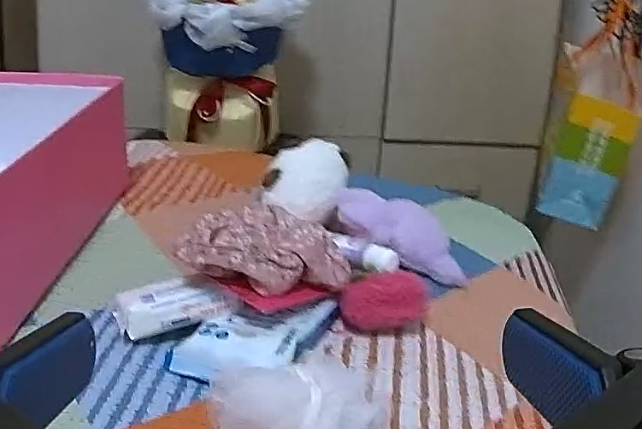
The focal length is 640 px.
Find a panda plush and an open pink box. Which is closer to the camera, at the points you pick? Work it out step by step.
Panda plush: pixel (310, 173), depth ≈ 54.1 cm
Open pink box: pixel (7, 220), depth ≈ 37.8 cm
Comparison: 37.8 < 54.1
Answer: open pink box
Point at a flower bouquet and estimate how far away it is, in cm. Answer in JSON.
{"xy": [225, 6], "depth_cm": 91.6}
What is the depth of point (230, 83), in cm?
103.2
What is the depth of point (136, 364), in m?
0.39
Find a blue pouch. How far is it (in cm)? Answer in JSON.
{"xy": [246, 340], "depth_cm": 37.8}
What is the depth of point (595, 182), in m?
0.85
